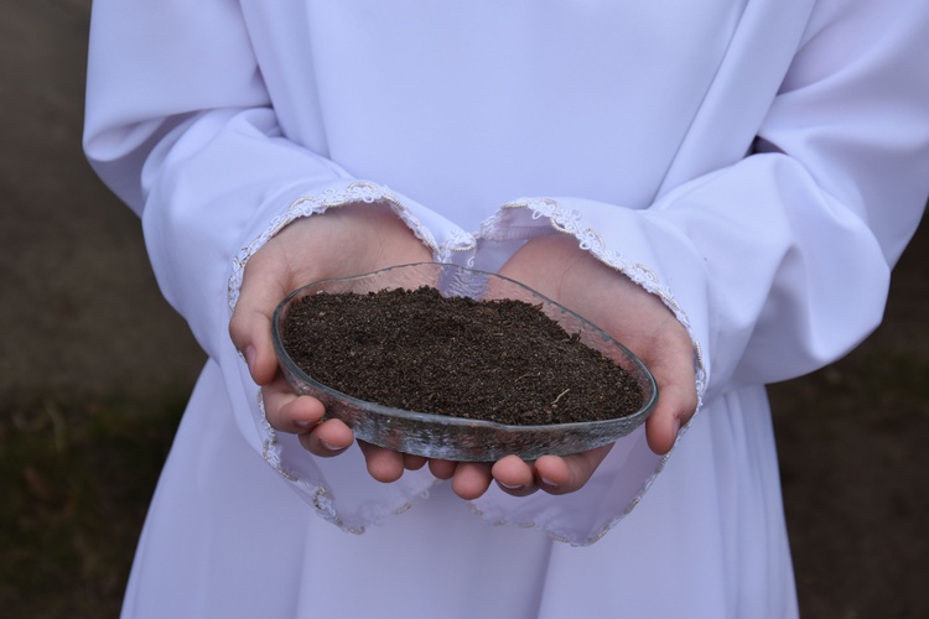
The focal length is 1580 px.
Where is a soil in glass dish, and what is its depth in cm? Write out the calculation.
Pixel: (455, 358)
Edges: (284, 326), (641, 390)
Apparent span = sqrt((641 - 284)^2 + (390 - 326)^2) = 363 px
True span ≈ 18.2 cm
Depth = focal length * true span / apparent span = 1580 * 18.2 / 363 = 79.2 cm
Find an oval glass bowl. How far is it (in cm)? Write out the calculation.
Pixel: (446, 426)
Edges: (275, 344), (650, 411)
Apparent span = sqrt((650 - 275)^2 + (411 - 344)^2) = 381 px
True span ≈ 17.9 cm
Depth = focal length * true span / apparent span = 1580 * 17.9 / 381 = 74.2 cm
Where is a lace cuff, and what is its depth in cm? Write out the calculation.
Pixel: (284, 451)
Edges: (331, 520), (356, 181)
Apparent span = sqrt((356 - 331)^2 + (520 - 181)^2) = 340 px
True span ≈ 17.8 cm
Depth = focal length * true span / apparent span = 1580 * 17.8 / 340 = 82.7 cm
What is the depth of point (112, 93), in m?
0.928
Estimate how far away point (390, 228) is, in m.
0.859
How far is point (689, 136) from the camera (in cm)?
87.6
